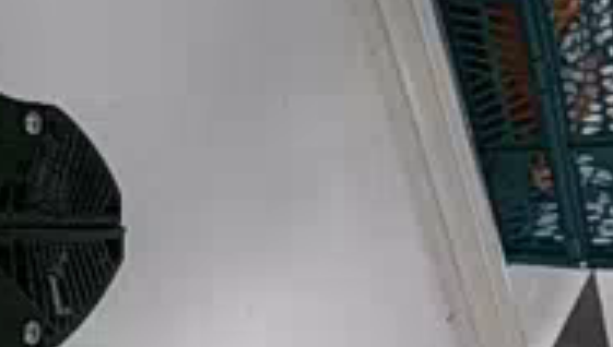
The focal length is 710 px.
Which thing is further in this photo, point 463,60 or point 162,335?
point 463,60

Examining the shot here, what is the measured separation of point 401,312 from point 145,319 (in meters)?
0.192

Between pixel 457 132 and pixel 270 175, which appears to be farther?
pixel 457 132

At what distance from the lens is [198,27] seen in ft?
1.039

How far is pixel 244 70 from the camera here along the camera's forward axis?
1.104 feet

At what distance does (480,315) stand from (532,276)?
14.3 centimetres

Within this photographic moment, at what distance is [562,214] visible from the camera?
0.469 m

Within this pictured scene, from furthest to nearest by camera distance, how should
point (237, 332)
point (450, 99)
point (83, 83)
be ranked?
point (450, 99) → point (237, 332) → point (83, 83)

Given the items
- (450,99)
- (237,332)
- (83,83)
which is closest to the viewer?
(83,83)

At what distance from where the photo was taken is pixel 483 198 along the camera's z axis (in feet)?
1.414

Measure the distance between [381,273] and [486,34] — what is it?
163mm

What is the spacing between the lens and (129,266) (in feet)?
0.931

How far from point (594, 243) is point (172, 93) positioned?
31.4cm

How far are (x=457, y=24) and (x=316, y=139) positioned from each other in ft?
0.472

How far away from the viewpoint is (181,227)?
30.5cm

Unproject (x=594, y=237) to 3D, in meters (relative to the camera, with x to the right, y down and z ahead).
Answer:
(0.196, 0.043, 0.472)

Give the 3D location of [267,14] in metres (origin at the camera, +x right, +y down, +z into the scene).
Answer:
(-0.018, -0.076, 0.349)

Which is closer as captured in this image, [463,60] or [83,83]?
[83,83]

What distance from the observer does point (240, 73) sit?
1.095 feet

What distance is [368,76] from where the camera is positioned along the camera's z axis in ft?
1.345

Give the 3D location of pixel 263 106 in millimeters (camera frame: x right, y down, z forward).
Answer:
(-20, -32, 346)

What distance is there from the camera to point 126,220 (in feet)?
0.931
